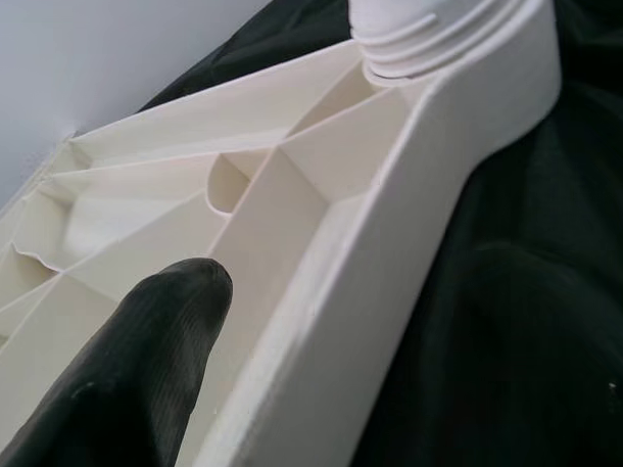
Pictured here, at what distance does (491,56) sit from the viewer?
12.9cm

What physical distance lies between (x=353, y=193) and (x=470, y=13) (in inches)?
3.00

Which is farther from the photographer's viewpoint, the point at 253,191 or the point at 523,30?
the point at 253,191

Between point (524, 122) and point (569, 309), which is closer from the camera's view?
point (569, 309)

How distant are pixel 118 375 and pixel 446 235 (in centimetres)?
11.1

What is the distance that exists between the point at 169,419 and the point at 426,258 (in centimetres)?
9.2

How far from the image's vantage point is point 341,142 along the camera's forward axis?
17.2cm

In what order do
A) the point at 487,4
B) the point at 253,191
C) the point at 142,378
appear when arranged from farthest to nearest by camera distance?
the point at 253,191
the point at 487,4
the point at 142,378

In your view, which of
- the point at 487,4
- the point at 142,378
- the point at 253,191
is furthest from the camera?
the point at 253,191

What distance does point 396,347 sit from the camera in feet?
0.416

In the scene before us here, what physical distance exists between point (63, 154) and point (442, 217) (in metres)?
0.416

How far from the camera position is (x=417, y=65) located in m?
0.134

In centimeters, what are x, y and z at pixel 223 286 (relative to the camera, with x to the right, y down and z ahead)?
(-2.0, 1.2, 9.3)

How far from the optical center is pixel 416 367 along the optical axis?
0.132 meters

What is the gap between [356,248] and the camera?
0.104 meters

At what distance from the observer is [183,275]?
3.45 inches

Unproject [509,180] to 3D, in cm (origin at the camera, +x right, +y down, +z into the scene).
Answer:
(7.3, -1.9, 15.1)

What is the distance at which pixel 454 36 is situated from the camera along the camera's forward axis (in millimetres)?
126

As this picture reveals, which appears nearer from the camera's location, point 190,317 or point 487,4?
point 190,317

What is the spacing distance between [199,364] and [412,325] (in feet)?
0.259

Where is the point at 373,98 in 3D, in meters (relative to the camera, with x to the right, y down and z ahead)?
(0.024, -0.053, 0.162)

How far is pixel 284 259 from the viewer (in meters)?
0.173
